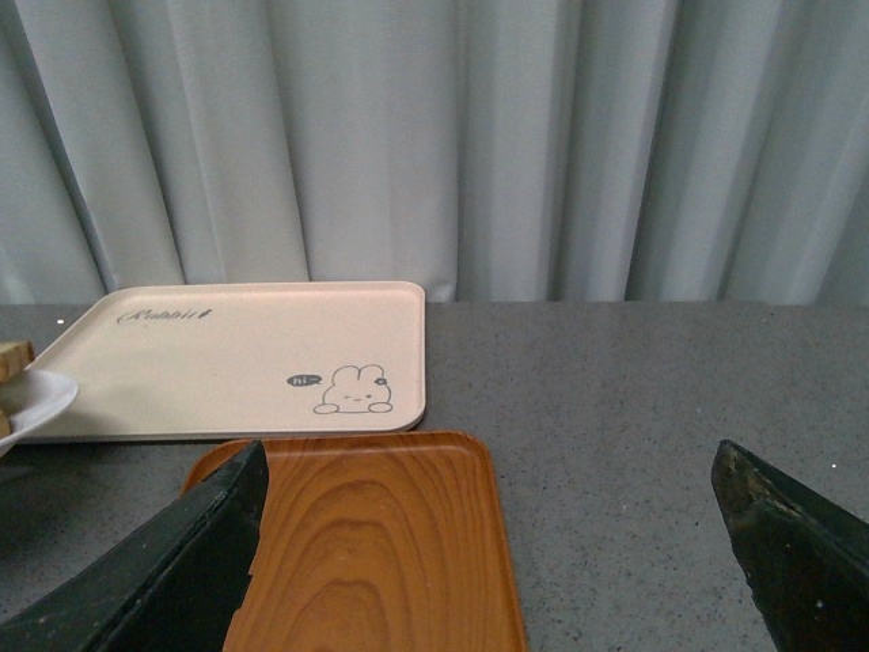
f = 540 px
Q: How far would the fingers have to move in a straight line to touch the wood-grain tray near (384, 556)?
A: ~10.9 inches.
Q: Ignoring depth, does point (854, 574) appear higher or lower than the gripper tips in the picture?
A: Lower.
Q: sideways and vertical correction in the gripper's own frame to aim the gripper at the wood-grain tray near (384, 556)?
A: Left: 1.6 inches / down: 8.9 inches.
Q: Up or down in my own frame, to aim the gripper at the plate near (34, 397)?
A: Down.
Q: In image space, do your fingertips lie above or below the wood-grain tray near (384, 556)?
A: Above.
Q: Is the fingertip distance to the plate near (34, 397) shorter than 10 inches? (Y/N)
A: N.
